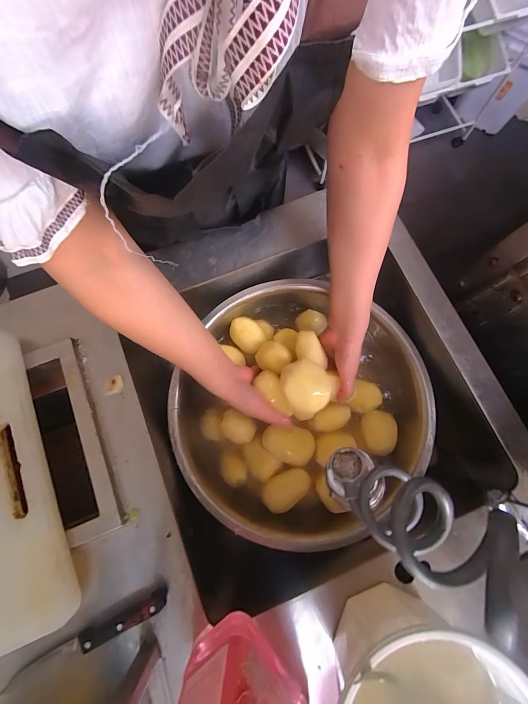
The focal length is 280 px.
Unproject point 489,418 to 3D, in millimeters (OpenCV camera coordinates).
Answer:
(289, 85, 360)

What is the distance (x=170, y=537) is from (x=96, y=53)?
0.415m

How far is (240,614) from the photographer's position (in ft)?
0.995

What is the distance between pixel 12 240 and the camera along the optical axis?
17.9 centimetres

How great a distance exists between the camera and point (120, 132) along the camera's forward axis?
0.173m

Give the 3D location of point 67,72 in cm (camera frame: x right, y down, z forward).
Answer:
(-9.5, -13.6, 13.6)

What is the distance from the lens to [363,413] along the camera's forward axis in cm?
46.8

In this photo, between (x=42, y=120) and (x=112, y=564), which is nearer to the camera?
(x=42, y=120)

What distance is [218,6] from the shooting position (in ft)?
0.418

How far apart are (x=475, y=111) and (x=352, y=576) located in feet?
5.874

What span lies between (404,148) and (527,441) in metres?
0.378

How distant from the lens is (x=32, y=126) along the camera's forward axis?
14.3 cm

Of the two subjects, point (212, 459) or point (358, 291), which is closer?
point (358, 291)

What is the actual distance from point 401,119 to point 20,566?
1.897 feet

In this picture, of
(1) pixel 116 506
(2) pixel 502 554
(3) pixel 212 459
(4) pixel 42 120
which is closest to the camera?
(2) pixel 502 554

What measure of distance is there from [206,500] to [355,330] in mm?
314

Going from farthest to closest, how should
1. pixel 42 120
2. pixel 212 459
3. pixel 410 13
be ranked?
pixel 212 459 → pixel 410 13 → pixel 42 120

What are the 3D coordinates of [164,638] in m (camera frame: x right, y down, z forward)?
(-0.109, 0.315, 0.308)

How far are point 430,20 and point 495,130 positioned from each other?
1.686 meters

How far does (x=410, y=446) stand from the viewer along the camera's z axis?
43.2 centimetres

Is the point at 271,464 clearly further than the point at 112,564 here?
Yes

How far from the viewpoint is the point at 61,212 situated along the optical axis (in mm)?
192

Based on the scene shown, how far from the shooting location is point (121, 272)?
262 mm
